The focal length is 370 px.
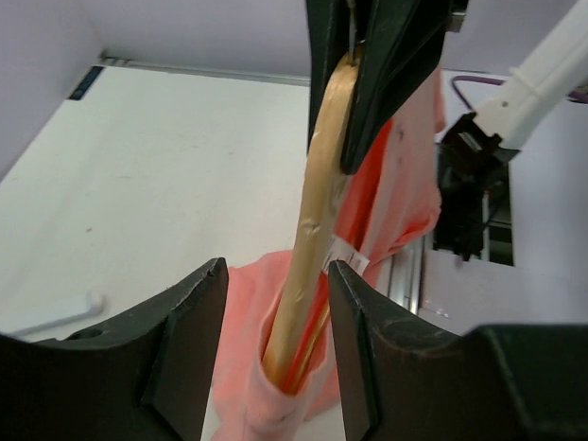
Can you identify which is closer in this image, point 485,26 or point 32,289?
point 32,289

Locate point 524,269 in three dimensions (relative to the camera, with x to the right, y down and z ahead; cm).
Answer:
(32.8, 6.9, 52.7)

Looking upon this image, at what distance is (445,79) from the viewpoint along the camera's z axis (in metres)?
0.72

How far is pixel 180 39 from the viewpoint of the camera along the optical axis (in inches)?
31.56

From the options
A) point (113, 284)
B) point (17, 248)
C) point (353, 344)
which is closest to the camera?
point (353, 344)

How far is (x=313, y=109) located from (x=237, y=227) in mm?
440

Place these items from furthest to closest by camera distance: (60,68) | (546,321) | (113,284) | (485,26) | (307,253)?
(60,68) → (485,26) → (113,284) → (546,321) → (307,253)

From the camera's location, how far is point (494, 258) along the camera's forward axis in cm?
53.8

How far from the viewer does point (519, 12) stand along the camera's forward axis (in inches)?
24.29

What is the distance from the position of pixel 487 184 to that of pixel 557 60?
16.0cm

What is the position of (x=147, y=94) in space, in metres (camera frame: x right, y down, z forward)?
(-0.302, -0.261, 0.763)

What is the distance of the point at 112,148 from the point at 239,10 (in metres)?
0.36

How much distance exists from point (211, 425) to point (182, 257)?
0.779 feet

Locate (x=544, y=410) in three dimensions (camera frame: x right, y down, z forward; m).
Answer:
(0.021, 0.016, 0.030)

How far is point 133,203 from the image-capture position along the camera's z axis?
24.51 inches

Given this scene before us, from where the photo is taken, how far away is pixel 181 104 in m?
0.74

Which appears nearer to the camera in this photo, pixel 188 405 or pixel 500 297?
pixel 188 405

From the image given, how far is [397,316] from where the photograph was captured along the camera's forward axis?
0.288 feet

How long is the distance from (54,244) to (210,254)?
262mm

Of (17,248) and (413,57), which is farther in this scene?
(17,248)

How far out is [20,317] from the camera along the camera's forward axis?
0.51 metres

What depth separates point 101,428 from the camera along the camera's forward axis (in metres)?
0.06

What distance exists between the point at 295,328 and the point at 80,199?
0.61 m
